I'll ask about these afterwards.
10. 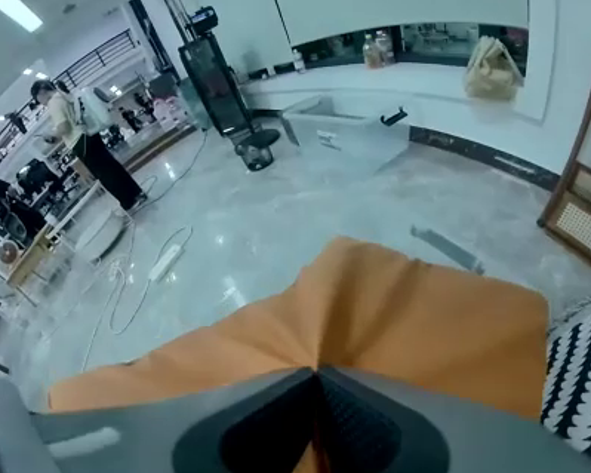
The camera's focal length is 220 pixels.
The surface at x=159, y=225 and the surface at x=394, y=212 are 1.49 meters apart.
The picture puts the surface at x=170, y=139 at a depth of 3.42 meters.
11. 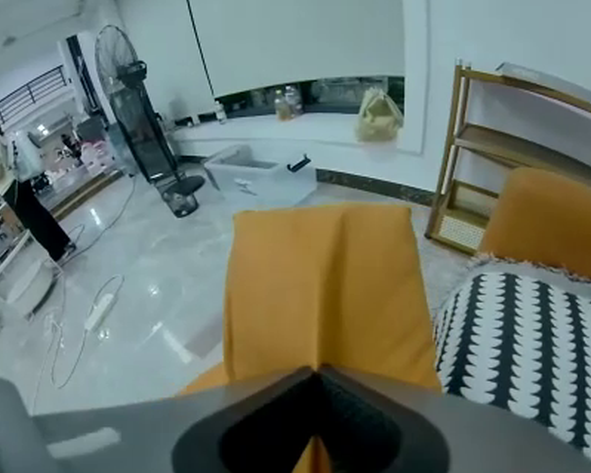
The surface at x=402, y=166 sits 1.05 meters from the camera.
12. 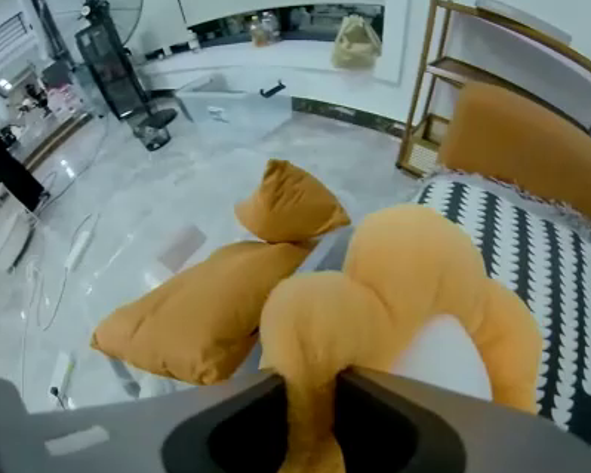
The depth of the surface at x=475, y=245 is 0.27 meters.
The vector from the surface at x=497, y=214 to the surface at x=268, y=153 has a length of 1.03 meters.
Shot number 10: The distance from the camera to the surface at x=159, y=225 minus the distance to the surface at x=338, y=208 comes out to 0.52 meters.
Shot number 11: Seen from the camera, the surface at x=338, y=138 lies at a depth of 1.20 meters.
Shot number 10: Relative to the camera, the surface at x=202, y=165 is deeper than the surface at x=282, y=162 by 0.55 meters.
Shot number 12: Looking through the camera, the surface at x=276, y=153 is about 1.12 meters away.
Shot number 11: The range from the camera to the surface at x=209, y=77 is 1.77 meters.
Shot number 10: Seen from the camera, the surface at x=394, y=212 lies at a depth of 0.83 meters.
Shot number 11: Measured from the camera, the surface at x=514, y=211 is 0.29 meters away.
